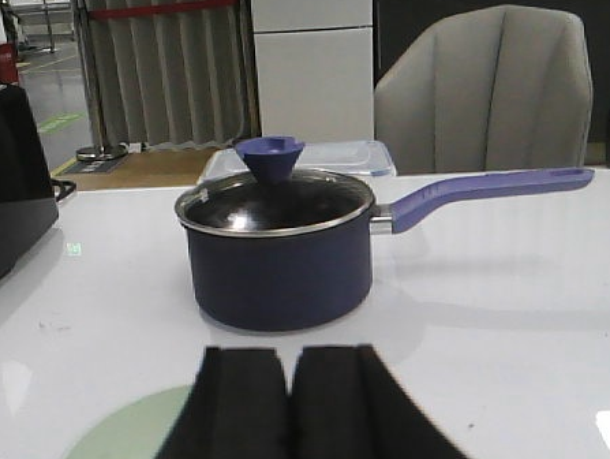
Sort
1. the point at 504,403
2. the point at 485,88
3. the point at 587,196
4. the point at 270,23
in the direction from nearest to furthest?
the point at 504,403
the point at 587,196
the point at 485,88
the point at 270,23

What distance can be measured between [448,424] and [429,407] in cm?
2.0

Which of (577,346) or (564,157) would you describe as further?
(564,157)

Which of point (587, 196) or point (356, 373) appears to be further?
point (587, 196)

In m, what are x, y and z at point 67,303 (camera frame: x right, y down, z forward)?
(-0.220, 0.069, 0.618)

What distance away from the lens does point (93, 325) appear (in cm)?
57.7

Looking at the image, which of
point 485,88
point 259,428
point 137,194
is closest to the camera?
point 259,428

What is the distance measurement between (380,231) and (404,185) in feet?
0.984

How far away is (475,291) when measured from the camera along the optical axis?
599 mm

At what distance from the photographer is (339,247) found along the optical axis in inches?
21.06

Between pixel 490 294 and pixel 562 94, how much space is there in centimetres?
95.2

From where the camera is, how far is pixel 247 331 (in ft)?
1.811

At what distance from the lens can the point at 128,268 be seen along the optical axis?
2.244 feet

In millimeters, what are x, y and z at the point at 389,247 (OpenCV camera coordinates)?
(87, 19, 695)

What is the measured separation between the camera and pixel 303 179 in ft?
1.967

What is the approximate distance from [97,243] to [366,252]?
33.8 cm

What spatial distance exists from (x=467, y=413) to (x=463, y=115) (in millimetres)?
1221

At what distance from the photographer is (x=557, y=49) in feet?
4.710

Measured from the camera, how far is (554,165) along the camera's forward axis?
1.422 meters

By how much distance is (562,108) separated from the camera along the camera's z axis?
140.2 centimetres

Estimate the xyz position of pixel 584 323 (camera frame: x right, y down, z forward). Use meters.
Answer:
(0.218, 0.073, 0.540)

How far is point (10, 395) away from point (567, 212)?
0.590 m

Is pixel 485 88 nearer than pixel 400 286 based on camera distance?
No
